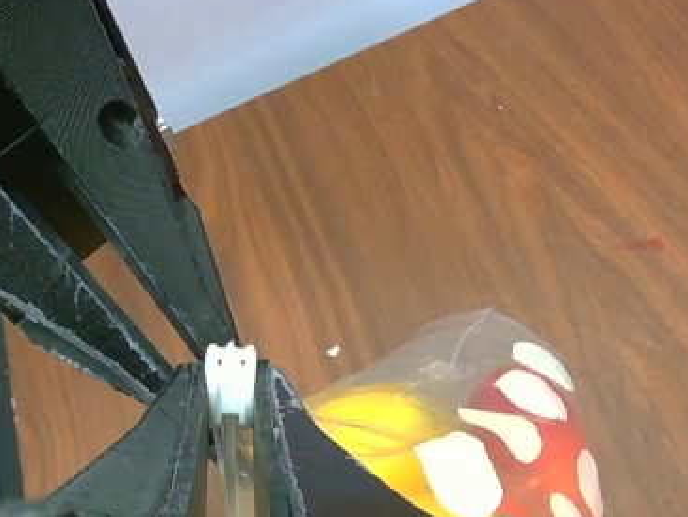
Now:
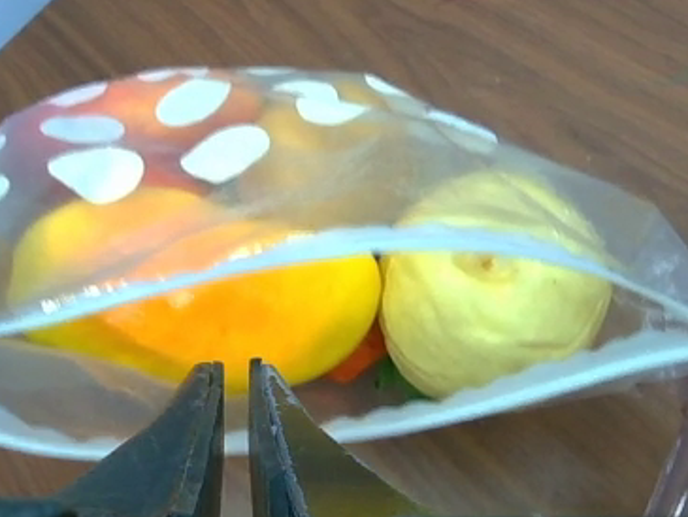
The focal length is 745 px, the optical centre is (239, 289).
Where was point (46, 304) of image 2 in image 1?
hidden
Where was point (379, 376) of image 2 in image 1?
out of view
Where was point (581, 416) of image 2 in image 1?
out of view
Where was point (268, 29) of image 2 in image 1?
[451, 202]
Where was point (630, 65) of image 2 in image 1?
out of view
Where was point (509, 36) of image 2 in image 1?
[675, 306]
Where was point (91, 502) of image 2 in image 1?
on the gripper
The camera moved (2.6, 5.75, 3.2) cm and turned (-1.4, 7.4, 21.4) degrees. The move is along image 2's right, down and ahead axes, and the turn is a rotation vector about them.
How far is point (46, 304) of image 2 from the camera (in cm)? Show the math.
Match in image 1: hidden, so can't triangulate
Depth by eye ≈ 16.7 cm
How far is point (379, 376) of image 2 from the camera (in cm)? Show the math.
Match in image 1: out of view, so can't triangulate
Depth by eye ≈ 25.0 cm
